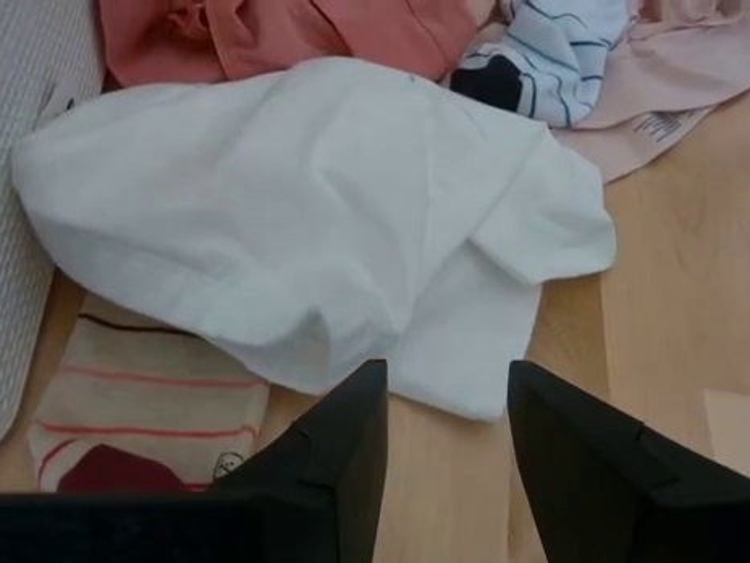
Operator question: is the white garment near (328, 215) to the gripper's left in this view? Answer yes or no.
yes

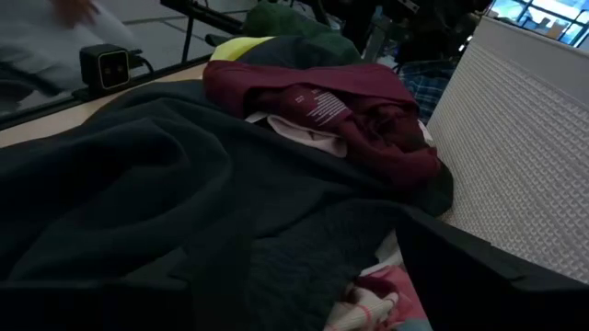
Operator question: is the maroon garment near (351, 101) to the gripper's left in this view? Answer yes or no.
no

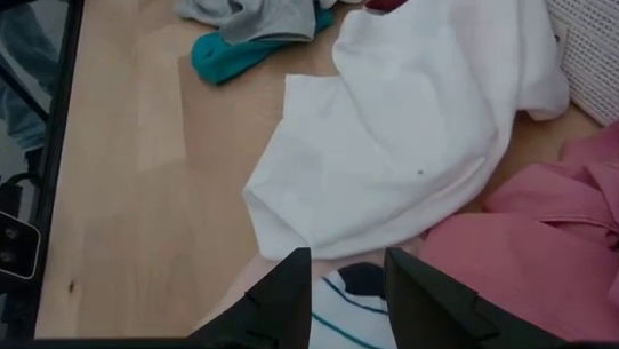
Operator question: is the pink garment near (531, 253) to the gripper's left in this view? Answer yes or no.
no

